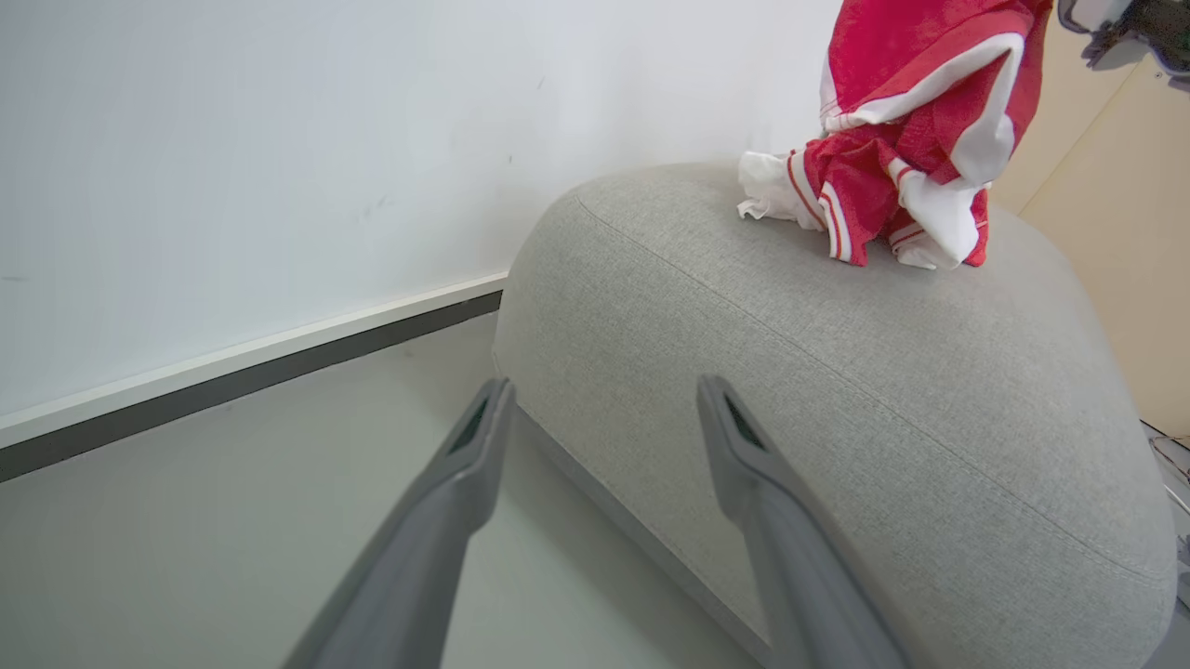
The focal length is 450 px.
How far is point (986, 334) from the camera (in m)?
0.338
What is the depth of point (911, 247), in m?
0.371
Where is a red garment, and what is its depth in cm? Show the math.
Location: (932, 72)
Edges: (821, 86), (1010, 152)
Span in the image = √((1010 - 821)² + (152 - 86)²) = 200 px
Real span ≈ 13.7 cm
Distance from the camera = focal length × real span / span in the image = 450 × 13.7 / 200 = 30.8 cm
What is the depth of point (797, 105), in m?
1.193
